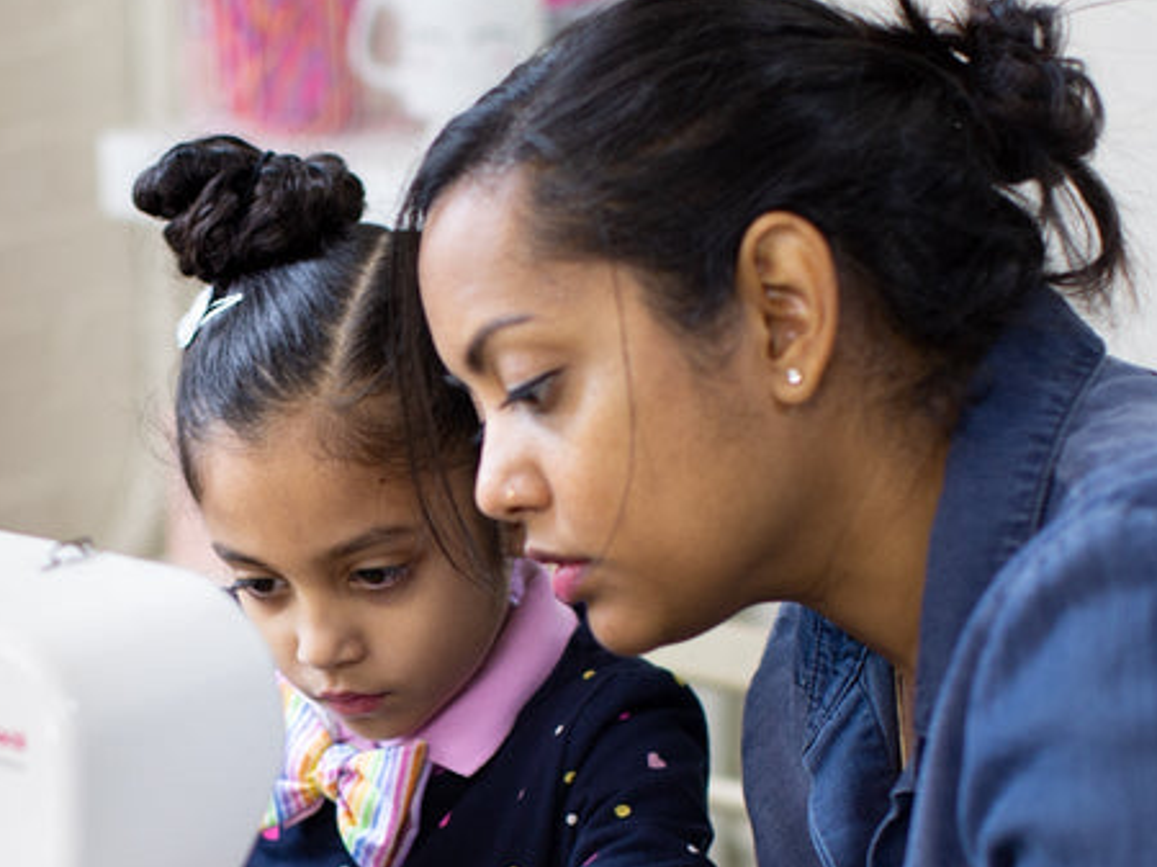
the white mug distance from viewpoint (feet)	7.4
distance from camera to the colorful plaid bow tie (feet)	5.6
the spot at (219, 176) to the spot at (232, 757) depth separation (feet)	1.0
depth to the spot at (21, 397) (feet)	8.9
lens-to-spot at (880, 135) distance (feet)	4.6
